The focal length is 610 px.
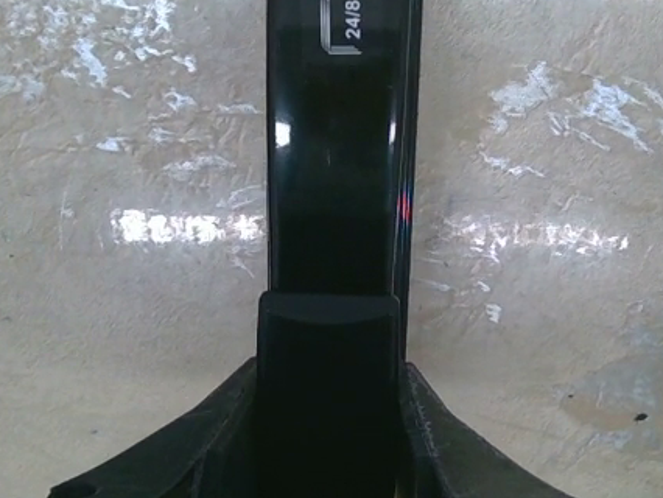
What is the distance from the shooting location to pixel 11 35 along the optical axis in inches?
5.54

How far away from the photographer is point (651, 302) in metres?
0.153

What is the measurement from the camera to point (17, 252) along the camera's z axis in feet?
0.525

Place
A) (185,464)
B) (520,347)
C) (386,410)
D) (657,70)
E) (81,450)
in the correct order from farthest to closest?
(81,450) > (520,347) > (657,70) > (386,410) > (185,464)

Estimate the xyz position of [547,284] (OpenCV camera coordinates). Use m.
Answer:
(0.056, 0.009, 0.153)

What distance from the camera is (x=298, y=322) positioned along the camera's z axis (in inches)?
4.06

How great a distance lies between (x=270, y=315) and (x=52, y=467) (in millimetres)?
124

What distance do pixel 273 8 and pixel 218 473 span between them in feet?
0.234

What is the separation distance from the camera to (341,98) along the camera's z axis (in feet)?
0.326

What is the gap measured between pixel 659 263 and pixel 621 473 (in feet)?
0.223

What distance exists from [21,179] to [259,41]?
69 mm

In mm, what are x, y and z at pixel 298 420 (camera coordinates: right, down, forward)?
(-6, 30, 107)

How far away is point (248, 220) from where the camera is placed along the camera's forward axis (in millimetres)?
153

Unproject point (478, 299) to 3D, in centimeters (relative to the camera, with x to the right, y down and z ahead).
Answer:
(3.8, 1.3, 15.6)

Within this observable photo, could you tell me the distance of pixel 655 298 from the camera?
15.2 centimetres

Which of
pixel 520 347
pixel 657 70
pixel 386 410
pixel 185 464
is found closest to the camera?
pixel 185 464

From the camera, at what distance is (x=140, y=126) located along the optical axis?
0.146 metres

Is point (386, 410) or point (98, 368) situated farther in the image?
point (98, 368)

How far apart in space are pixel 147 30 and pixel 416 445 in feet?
0.350

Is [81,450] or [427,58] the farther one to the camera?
[81,450]

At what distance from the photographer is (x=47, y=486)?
0.188 m

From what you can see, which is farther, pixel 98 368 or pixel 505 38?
pixel 98 368
